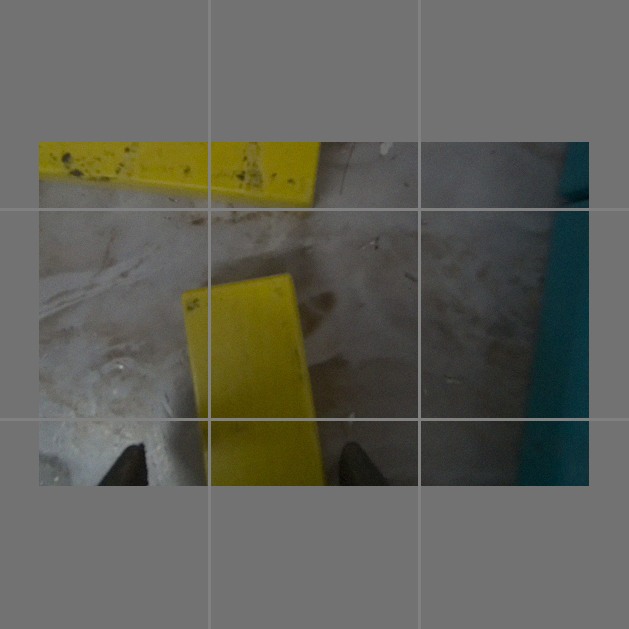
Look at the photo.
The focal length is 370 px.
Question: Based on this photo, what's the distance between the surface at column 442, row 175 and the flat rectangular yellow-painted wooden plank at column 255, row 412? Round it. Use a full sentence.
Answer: The real-world distance between the surface at column 442, row 175 and the flat rectangular yellow-painted wooden plank at column 255, row 412 is approximately 3 inches.

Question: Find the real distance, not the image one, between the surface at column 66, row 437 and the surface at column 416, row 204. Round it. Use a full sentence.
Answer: From the surface at column 66, row 437 to the surface at column 416, row 204 it is 5 inches.

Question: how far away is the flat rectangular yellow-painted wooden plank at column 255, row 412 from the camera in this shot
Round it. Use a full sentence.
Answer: The camera's distance to the flat rectangular yellow-painted wooden plank at column 255, row 412 comes out to 4 inches.

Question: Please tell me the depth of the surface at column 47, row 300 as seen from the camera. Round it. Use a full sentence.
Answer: Seen from the camera, the surface at column 47, row 300 lies at a depth of 4 inches.

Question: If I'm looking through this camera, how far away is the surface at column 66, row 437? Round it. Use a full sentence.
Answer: Relative to the camera, the surface at column 66, row 437 sits at a depth of 4 inches.

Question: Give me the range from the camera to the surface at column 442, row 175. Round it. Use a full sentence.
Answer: The surface at column 442, row 175 lies at roughly 4 inches from the camera.

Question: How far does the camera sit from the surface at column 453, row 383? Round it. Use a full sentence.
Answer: Measured from the camera, the surface at column 453, row 383 is 4 inches away.

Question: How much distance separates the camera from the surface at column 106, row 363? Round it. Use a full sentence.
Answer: The camera depth at the surface at column 106, row 363 is 4 inches.

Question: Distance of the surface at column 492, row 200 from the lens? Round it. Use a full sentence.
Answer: Measured from the camera, the surface at column 492, row 200 is 4 inches away.

